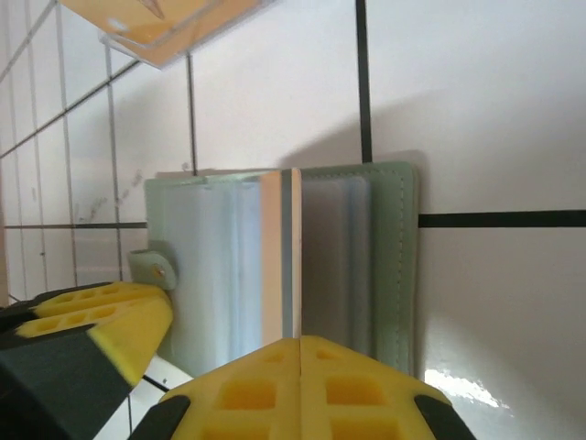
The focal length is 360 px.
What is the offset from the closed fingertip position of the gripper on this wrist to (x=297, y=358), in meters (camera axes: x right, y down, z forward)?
(-0.001, -0.006, -0.016)

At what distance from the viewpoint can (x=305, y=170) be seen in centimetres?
13.3

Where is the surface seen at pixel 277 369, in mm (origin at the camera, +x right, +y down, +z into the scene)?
(-3, 29, 73)

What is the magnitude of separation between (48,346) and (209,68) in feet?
0.459

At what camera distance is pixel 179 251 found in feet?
0.607

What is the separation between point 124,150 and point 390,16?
0.633ft

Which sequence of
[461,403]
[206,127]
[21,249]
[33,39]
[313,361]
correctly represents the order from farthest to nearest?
[21,249], [33,39], [206,127], [461,403], [313,361]

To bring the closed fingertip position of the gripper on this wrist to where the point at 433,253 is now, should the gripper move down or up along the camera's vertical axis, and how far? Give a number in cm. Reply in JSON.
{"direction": "up", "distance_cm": 2.6}

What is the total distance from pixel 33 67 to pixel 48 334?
35.0 centimetres

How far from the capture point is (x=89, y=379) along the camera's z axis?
0.512 feet

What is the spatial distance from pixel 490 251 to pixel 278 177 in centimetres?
6.8

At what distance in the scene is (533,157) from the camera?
0.281 ft

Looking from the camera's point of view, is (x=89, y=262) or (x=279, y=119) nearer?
(x=279, y=119)

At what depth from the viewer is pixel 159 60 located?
191 millimetres

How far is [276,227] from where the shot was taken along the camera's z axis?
12.6 centimetres

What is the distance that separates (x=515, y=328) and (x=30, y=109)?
0.483m

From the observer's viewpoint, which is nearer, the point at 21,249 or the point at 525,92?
the point at 525,92

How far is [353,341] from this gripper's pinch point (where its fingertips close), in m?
0.032

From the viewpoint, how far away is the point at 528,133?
0.086m

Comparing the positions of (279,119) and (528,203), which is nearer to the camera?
(528,203)

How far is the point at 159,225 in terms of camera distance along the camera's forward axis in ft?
0.658

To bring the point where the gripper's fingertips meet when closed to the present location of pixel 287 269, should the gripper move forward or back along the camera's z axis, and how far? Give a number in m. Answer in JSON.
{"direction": "forward", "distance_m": 0.029}

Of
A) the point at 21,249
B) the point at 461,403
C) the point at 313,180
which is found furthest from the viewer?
the point at 21,249

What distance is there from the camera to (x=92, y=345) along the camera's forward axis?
0.503 ft

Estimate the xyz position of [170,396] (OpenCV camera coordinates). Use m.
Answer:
(-0.022, 0.031, 0.064)

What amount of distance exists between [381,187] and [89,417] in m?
0.161

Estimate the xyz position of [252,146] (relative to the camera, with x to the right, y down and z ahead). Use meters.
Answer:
(-0.017, -0.033, 0.153)
